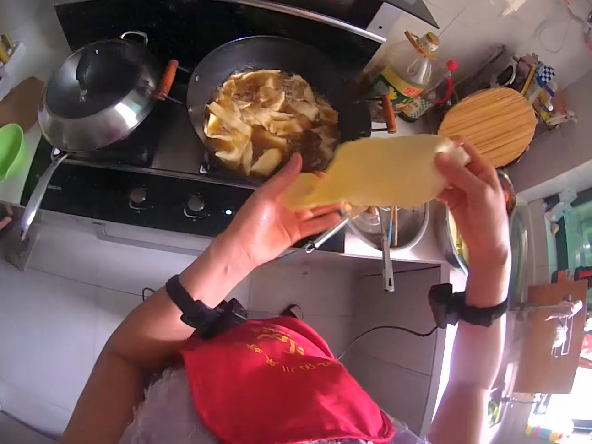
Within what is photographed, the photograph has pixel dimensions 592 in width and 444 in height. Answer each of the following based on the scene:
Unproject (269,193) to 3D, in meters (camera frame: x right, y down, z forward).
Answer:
(-0.029, -0.032, 0.315)

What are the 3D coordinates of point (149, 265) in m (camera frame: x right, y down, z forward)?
(-0.728, 0.225, 1.269)

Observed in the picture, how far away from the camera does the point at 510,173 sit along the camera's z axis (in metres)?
0.883

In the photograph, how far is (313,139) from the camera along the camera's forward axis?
0.646m

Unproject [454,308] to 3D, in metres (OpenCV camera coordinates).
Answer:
(0.202, 0.109, 0.306)

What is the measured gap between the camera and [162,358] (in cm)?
25.4

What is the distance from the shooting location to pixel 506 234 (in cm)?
24.4

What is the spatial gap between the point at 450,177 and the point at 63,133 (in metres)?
0.678

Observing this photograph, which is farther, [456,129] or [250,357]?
[456,129]

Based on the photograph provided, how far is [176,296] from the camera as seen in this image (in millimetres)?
303

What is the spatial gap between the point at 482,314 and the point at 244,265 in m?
0.299

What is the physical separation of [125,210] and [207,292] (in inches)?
16.88

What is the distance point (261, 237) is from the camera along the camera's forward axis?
0.324 metres

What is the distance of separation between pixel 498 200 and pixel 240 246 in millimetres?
290

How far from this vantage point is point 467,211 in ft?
0.877

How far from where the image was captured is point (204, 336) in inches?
12.08

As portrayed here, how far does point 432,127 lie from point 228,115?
0.755 meters

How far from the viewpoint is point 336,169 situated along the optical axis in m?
0.334

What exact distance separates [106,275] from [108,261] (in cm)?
8.7

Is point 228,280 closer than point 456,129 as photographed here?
Yes
